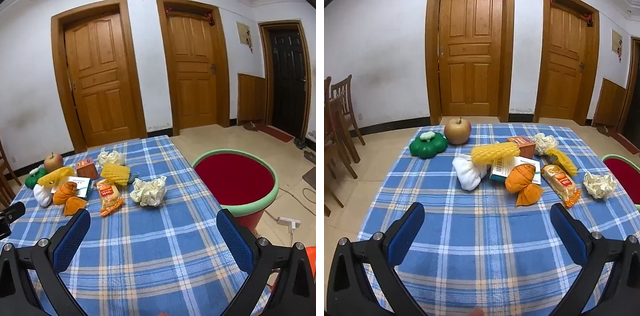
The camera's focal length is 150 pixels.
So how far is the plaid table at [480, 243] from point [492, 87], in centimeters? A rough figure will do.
approx. 190 centimetres
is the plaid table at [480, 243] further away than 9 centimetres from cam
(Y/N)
Y
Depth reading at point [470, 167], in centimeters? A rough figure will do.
approx. 24 centimetres
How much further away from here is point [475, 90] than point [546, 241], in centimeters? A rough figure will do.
approx. 164 centimetres
